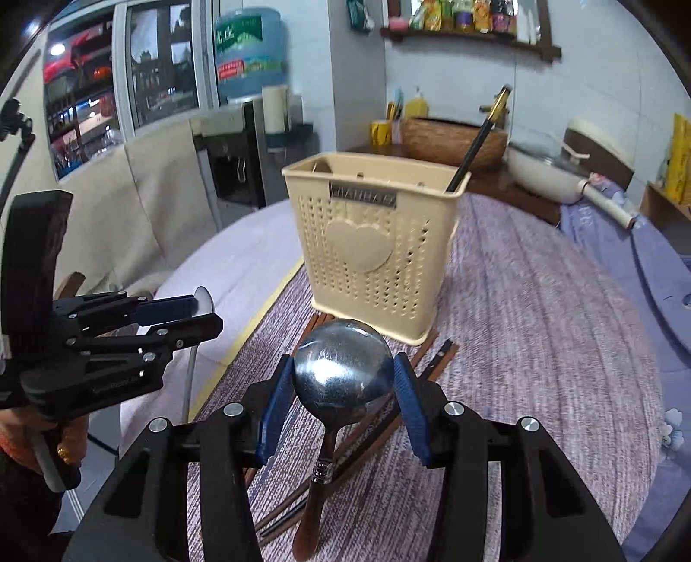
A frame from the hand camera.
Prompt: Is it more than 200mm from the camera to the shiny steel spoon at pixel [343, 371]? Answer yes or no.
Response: no

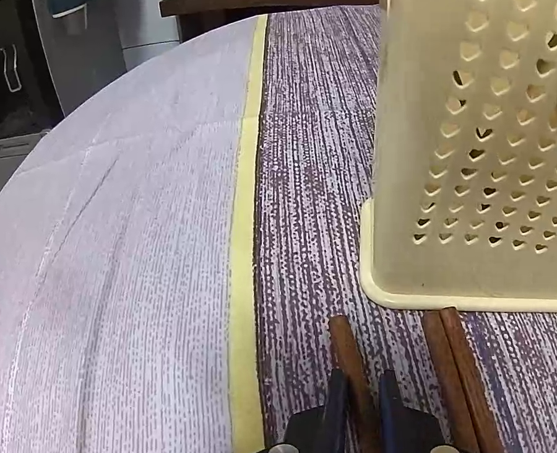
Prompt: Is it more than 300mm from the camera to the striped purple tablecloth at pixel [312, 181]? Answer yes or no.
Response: no

